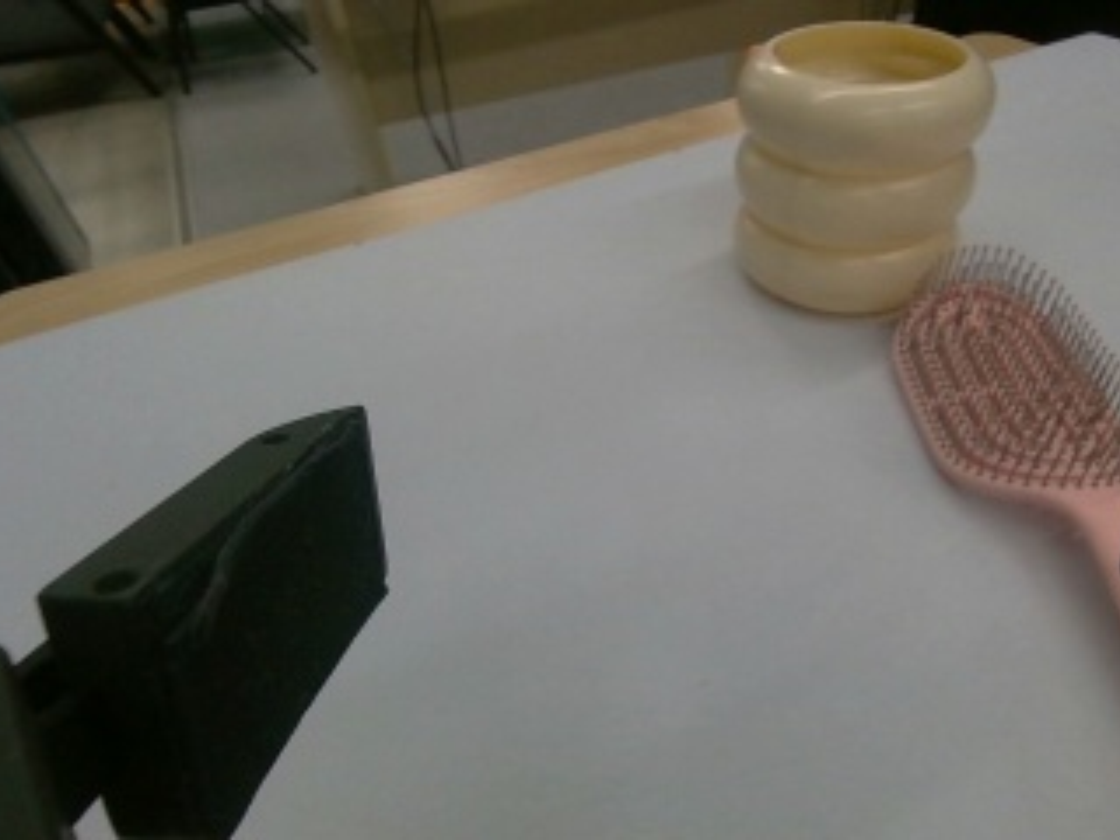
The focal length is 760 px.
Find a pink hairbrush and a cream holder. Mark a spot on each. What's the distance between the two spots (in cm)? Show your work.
Pink hairbrush: pixel (1030, 407), depth ≈ 28.0 cm
Cream holder: pixel (866, 96), depth ≈ 27.7 cm
Gap across the image ≈ 12.9 cm
Depth gap = 28.0 - 27.7 = 0.3 cm
Straight-line distance = sqrt(gap across the image^2 + depth gap^2) = sqrt(12.9^2 + 0.3^2) = 12.9 cm
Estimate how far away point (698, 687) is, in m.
0.214
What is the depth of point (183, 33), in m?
2.908
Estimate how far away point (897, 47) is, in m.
0.332
